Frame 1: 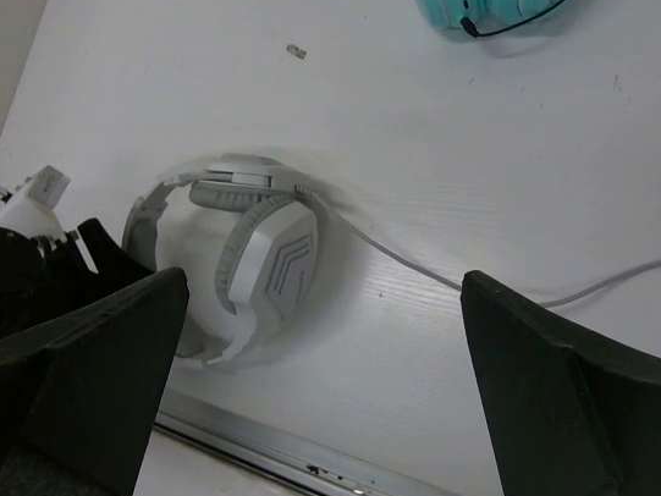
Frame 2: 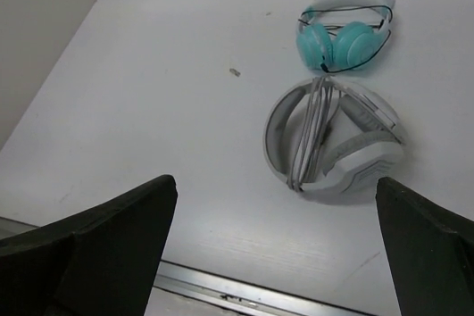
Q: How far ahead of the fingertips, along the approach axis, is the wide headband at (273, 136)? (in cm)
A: ~30 centimetres
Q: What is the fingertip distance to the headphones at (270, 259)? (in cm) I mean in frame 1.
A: ~23 centimetres
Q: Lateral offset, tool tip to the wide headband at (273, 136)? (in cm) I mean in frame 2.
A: left: 2 centimetres
